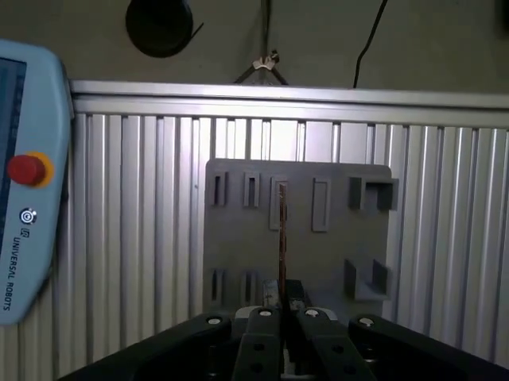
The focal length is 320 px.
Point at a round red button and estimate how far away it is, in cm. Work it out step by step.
Position in the image: (25, 168)
Endpoints: (26, 155), (26, 185)
Size in the image = 185 - 155 = 30 px
Actual size ≈ 2.9 cm
Distance = focal length × actual size / size in the image = 320 × 2.9 / 30 = 30.9 cm
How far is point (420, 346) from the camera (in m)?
0.095
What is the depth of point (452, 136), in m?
0.354
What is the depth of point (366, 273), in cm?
35.3
